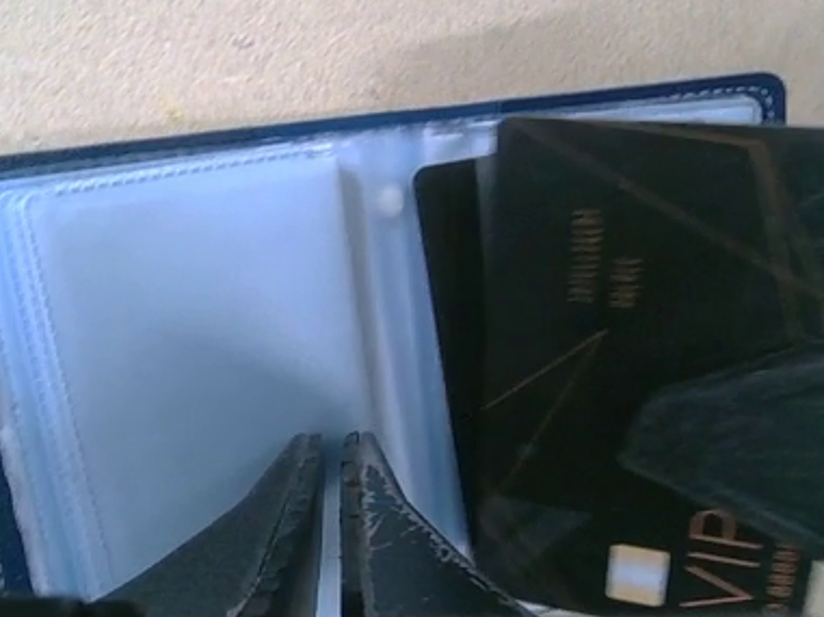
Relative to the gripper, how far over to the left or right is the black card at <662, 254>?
5.1 centimetres right.
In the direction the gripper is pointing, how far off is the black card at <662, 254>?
1.0 centimetres.
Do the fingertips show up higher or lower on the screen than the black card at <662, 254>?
Lower.
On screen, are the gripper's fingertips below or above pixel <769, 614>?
Above.
